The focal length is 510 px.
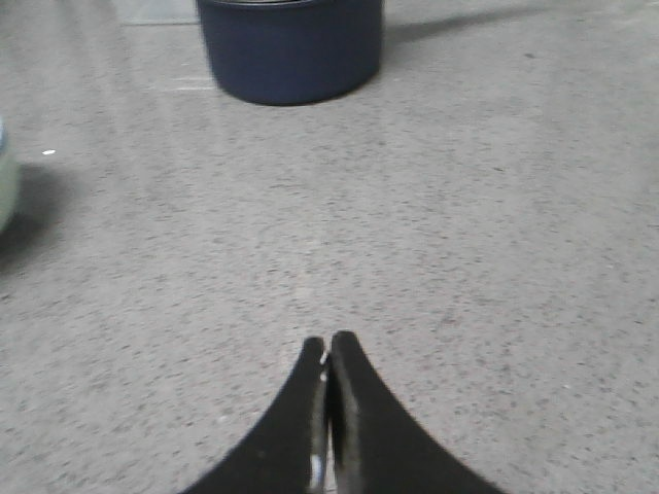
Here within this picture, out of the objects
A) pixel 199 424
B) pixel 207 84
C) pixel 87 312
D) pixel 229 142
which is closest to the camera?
pixel 199 424

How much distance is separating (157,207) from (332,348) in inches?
10.41

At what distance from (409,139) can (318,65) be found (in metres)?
0.095

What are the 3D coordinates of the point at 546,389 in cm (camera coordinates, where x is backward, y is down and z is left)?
(-22.9, 6.9, -9.9)

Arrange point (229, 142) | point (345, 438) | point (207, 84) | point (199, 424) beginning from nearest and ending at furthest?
point (345, 438) → point (199, 424) → point (229, 142) → point (207, 84)

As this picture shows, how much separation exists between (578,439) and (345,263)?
14.1cm

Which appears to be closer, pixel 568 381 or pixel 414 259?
pixel 568 381

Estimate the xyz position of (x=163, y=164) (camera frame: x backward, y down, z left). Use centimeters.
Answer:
(-37.6, -5.2, 12.0)

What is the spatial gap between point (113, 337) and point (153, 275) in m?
0.043

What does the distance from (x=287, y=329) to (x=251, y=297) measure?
3.1cm

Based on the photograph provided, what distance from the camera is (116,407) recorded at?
237 mm

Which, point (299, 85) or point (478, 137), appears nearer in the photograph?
point (478, 137)

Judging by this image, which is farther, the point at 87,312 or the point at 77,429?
the point at 87,312

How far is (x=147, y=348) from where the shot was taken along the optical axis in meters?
0.260

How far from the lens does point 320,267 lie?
291mm

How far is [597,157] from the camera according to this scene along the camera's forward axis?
346 mm

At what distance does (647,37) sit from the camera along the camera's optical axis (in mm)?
466

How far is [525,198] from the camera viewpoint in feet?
1.057

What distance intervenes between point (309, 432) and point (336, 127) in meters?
0.340

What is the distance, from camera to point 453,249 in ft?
0.965

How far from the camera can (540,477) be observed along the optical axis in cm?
20.3

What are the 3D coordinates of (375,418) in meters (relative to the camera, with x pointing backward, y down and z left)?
(-0.078, 0.028, -0.008)

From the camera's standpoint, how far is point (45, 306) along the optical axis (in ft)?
0.936
